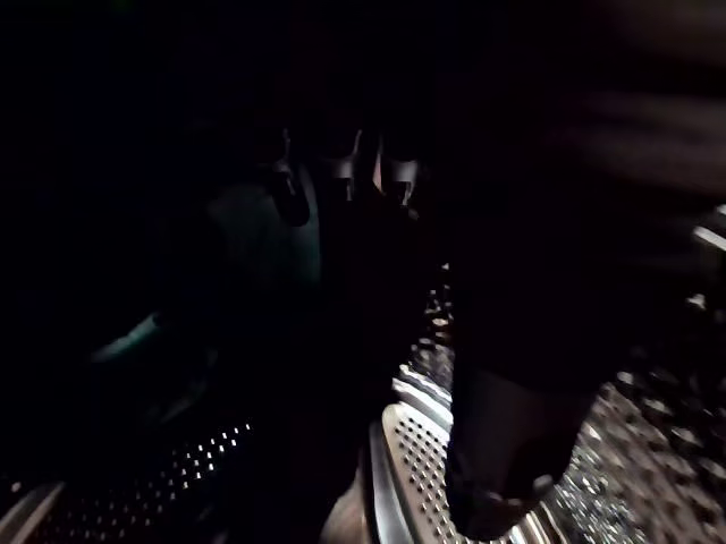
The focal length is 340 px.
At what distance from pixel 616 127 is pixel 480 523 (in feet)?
0.252

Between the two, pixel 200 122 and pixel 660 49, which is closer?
pixel 660 49

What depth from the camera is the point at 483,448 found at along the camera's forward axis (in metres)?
0.068

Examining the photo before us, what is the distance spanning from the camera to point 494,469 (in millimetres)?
73

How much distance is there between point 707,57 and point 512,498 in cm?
8.2

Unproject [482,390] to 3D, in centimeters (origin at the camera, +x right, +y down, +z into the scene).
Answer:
(2.0, 1.9, 6.1)

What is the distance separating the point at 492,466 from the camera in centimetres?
7.2

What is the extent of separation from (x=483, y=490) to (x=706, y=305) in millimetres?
79

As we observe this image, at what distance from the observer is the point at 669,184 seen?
0.057 m

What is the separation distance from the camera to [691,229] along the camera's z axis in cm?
5.7

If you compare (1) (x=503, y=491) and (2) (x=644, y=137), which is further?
(1) (x=503, y=491)

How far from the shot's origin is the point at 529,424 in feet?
0.202

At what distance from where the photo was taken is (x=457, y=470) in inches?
2.76

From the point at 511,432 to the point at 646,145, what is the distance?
5.4 centimetres

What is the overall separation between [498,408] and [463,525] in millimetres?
26

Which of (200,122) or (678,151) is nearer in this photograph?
(678,151)

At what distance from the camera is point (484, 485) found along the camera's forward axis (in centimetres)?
7.2

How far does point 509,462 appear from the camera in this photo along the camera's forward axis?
0.240 feet

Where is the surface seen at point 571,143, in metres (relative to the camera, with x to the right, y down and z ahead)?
(0.030, -0.021, 0.051)

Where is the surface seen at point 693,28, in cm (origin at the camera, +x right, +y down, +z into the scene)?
(4.1, -3.2, 4.2)
